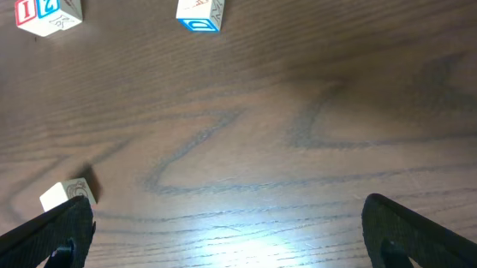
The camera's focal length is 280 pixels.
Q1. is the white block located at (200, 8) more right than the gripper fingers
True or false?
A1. false

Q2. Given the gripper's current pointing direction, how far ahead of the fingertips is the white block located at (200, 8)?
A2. 6.6 in

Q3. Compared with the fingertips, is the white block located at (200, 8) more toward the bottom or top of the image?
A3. top

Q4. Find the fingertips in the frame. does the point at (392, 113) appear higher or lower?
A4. higher

